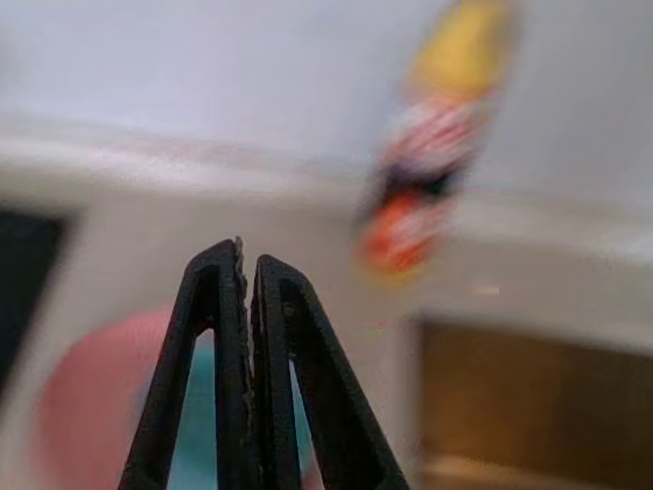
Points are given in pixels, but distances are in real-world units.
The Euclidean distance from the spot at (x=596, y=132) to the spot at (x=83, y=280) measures 0.44 metres.
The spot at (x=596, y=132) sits 0.68 metres from the camera.
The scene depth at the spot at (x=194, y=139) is 0.69 metres.
